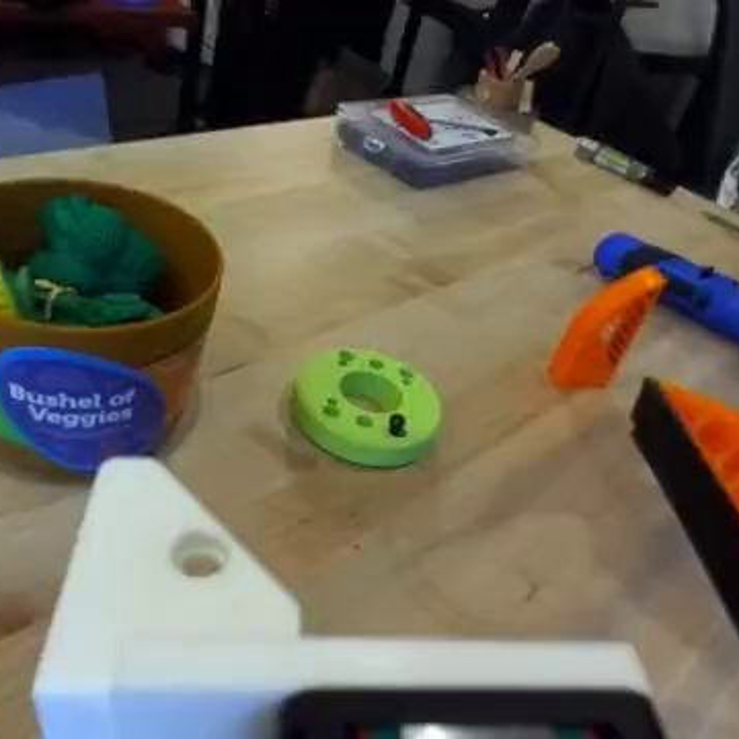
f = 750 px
(1) Looking at the picture, what's the actual width of the lime-green disc?
Solution: 8.8 centimeters
(2) How far back from the lens is the dark green vegetable?
Solution: 36.7 centimeters
